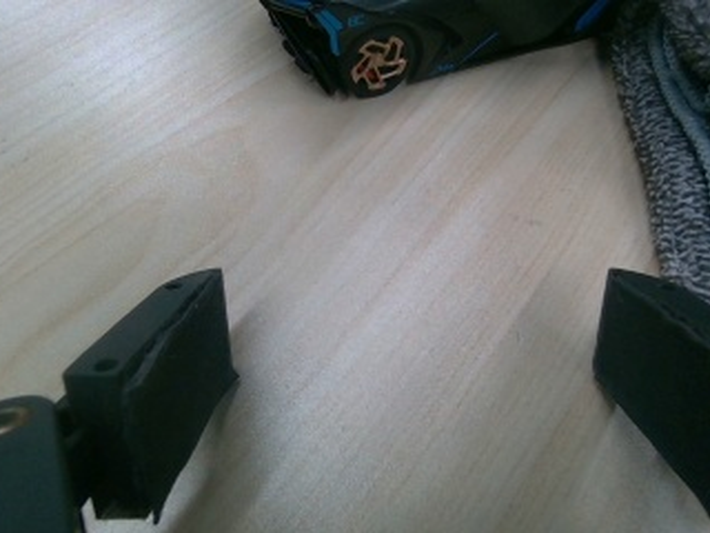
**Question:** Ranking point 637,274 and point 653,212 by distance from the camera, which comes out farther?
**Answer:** point 653,212

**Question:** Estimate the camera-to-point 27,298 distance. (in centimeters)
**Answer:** 11.3

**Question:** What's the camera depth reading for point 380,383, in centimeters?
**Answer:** 10.2

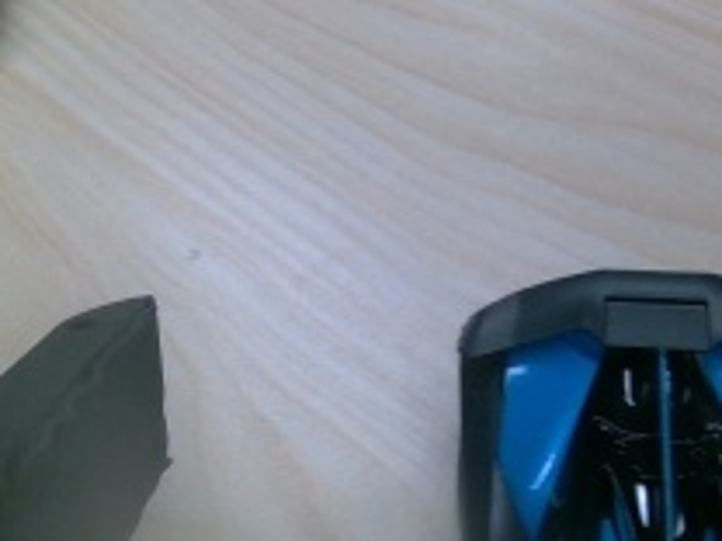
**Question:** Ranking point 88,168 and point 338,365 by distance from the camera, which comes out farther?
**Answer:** point 88,168

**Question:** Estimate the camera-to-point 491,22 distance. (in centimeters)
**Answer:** 20.6

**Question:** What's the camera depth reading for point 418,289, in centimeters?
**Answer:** 17.4

